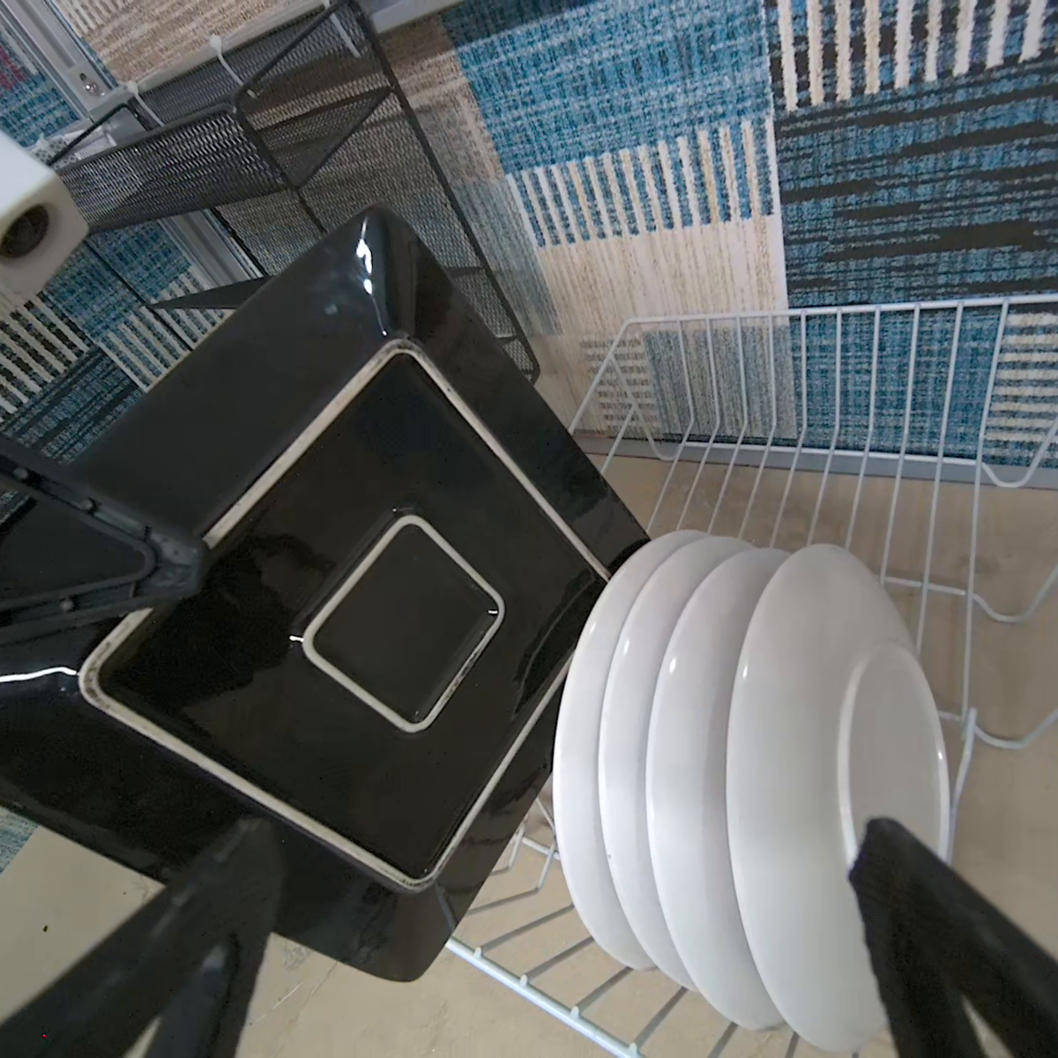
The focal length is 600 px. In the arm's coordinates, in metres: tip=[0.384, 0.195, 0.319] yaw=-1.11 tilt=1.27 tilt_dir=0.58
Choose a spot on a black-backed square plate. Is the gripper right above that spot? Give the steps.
Black-backed square plate: at (328, 597)
Where the gripper would land: (749, 1040)
Gap right in the image ~ -0.106 m
Gap up in the image ~ 0.102 m
Image right, in the arm's axes = (cos(yaw), sin(yaw)) = (cos(-1.11), sin(-1.11)) = (0.445, -0.896)
Image up, in the arm's axes = (-sin(yaw), cos(yaw)) = (0.896, 0.445)
Move = gap right * image right + gap up * image up = -0.106 * (0.445, -0.896) + 0.102 * (0.896, 0.445) = (0.044, 0.140) m
New position = tip + move = (0.384, 0.195) + (0.044, 0.140) = (0.428, 0.335) m
Length of the move = sqrt(0.044**2 + 0.140**2) = 0.147 m
Lined up (within 0.02 m)? 0.147 >= 0.02, so no
